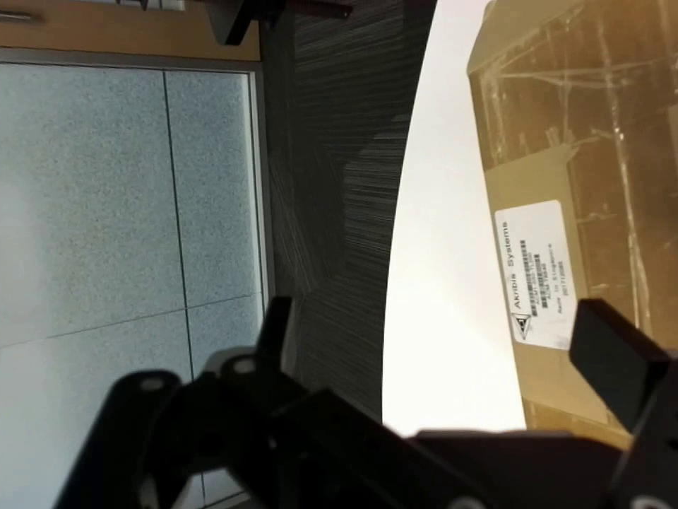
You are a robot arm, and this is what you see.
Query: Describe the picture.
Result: A sideways view past a black gripper shows a brown cardboard box with a white label on a white table, with dark carpet and a pale speckled panelled surface to the left.
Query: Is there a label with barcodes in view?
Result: Yes, there is a white label with barcodes on it.
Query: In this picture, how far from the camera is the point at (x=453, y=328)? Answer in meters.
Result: 0.42
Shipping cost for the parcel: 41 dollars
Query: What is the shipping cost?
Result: The shipping cost is 41 dollars.
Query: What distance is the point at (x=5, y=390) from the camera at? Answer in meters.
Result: 2.02
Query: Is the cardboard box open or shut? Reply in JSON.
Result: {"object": "cardboard box", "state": "shut"}
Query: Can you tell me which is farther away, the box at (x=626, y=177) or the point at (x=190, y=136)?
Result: point at (x=190, y=136)
